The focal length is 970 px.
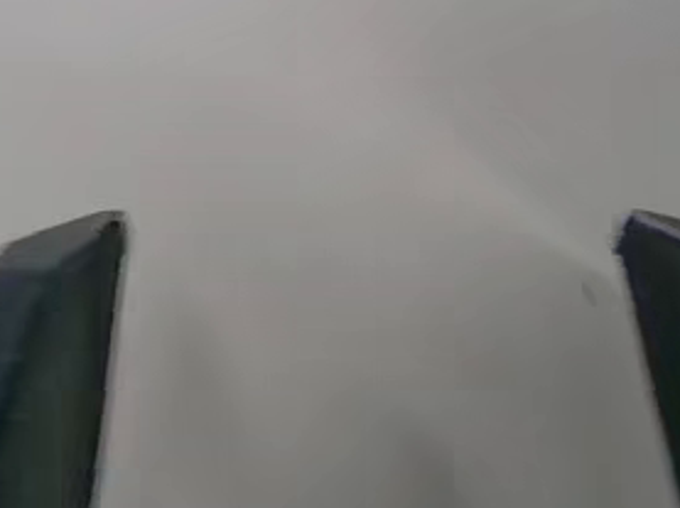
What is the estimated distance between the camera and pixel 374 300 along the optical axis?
13.2 centimetres

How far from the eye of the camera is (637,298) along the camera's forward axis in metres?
0.102

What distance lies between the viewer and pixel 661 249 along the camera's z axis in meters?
0.095

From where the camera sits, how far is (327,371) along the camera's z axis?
127mm

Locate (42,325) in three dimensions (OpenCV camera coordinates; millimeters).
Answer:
(-22, 5, 71)

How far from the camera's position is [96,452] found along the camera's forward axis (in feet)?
0.296

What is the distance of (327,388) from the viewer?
0.125m

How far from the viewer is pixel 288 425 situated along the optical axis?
0.403 ft

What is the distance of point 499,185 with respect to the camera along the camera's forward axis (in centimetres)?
13.8

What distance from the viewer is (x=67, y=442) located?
2.97 inches
